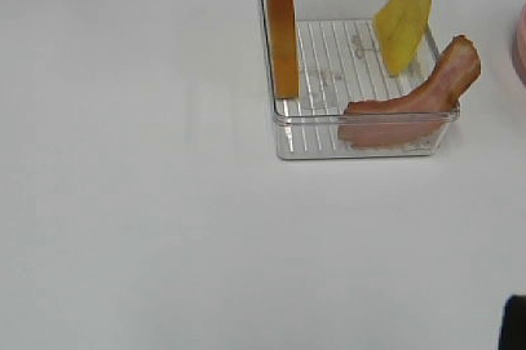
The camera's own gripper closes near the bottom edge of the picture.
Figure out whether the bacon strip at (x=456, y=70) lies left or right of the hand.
right

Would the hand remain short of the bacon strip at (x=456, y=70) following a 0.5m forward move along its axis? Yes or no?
no

